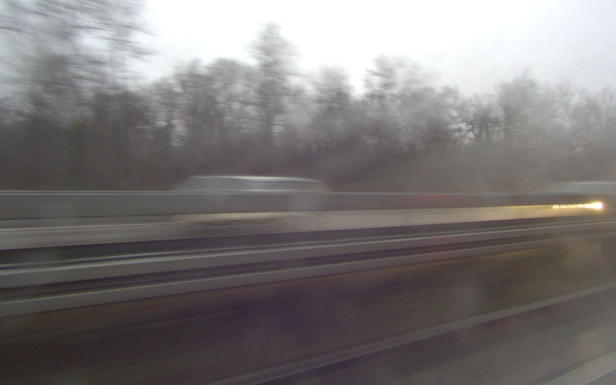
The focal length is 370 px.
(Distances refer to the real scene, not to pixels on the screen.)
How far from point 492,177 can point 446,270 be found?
4911cm

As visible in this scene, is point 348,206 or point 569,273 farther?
point 569,273

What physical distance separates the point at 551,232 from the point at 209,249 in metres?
5.63

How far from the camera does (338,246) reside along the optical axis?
13.2 feet

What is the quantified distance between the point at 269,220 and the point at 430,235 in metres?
2.15

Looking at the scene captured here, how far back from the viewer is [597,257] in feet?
19.8

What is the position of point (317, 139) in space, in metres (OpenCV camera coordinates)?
(1.02, -5.34, 39.43)

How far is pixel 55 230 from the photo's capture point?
2.81m

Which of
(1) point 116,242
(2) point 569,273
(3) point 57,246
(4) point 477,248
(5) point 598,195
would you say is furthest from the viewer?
(5) point 598,195

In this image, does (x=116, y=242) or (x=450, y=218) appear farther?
(x=450, y=218)

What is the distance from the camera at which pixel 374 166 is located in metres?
47.6

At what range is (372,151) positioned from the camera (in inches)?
1868

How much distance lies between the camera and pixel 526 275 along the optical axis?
5634mm

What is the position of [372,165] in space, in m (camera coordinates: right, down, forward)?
(8.10, -3.33, 47.52)

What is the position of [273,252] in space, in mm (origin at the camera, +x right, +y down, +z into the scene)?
(-327, 549, 3587)

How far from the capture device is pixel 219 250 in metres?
3.82

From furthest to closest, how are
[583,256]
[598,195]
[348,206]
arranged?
[598,195], [583,256], [348,206]

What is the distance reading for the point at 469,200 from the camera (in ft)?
17.7

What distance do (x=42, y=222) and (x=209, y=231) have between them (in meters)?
1.52

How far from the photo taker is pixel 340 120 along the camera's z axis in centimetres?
3983

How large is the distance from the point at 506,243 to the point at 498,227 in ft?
1.96

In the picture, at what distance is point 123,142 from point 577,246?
39.2 metres

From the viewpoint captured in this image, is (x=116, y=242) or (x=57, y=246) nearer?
(x=57, y=246)
